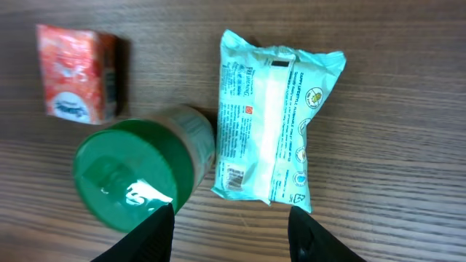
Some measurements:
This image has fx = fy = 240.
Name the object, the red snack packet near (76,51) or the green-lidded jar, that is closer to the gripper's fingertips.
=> the green-lidded jar
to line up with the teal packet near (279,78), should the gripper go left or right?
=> right
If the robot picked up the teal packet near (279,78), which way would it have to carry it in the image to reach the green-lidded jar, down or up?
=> down
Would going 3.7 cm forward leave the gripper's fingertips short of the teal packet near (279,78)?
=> yes
